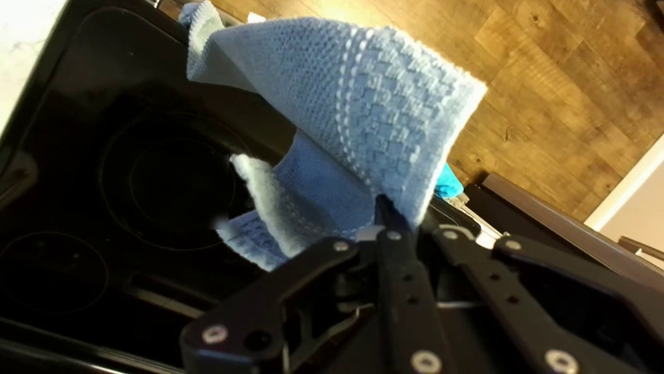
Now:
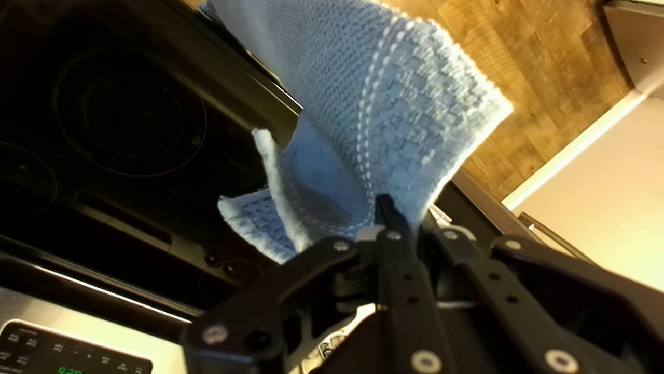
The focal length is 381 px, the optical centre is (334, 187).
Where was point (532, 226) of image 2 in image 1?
[639, 251]
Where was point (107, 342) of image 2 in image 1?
out of view
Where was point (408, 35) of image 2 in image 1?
moved
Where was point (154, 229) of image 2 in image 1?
[213, 307]
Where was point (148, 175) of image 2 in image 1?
[202, 248]
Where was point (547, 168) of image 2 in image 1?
[626, 183]
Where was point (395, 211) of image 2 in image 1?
on the gripper
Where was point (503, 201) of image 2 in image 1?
[586, 224]
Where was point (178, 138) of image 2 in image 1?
[231, 202]
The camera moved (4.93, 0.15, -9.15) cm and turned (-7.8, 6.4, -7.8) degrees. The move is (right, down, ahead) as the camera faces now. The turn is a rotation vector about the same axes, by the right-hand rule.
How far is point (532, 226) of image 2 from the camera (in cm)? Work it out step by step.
In image 1: (639, 251)
Lens distortion: small
Without the rotation = (639, 251) rotated by (7.8, -6.4, 7.8) degrees = (563, 230)
Parallax in x = 563 - 532 = 31 px
Pixels from centre = 563 - 334 = 229 px
Depth = (focal length * move right - pixels from centre * move ahead) / parallax = (381 * 4.93 - 229 * (-9.15)) / 31 = (1878.33 - (-2095.35)) / 31 = 3973.68 / 31 = 128.2 cm
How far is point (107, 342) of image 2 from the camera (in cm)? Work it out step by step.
In image 1: out of view, so can't triangulate
Estimated depth: about 67.1 cm
